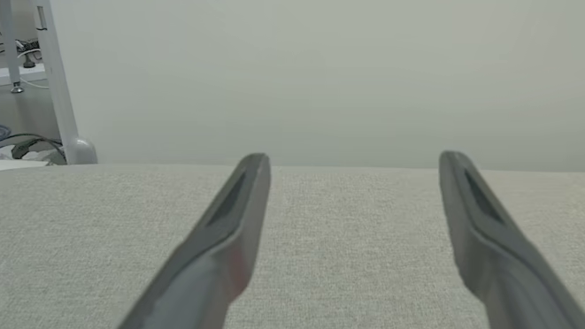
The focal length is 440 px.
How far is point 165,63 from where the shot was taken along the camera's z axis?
660mm

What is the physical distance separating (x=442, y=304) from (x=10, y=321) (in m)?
0.282

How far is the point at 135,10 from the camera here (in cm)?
61.9

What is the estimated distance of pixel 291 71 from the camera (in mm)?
648

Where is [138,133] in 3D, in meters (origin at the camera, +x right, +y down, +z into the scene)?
(-0.248, -0.053, 0.731)

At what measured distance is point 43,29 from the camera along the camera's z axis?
0.648 m

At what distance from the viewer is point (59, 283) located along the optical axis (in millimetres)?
321

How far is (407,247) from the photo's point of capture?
34.7cm

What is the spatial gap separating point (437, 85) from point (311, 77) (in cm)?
19.4

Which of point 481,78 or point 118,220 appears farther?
point 481,78

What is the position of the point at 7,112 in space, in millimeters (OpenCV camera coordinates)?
(-853, -159, 1370)

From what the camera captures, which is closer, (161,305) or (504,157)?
(161,305)

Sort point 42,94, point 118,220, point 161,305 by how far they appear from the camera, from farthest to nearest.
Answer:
point 42,94, point 118,220, point 161,305

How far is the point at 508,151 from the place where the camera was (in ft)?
2.259

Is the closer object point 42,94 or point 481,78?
point 481,78

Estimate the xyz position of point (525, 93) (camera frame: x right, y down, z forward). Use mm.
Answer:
(361, -111, 631)

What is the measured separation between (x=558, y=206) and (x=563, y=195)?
0.032m

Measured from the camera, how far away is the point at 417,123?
675 millimetres

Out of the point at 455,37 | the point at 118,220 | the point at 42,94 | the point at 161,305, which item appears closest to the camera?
the point at 161,305

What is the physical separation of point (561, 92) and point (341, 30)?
1.172 ft

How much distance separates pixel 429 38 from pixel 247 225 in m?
0.585

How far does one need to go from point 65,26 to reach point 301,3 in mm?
344

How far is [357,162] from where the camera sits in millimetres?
724
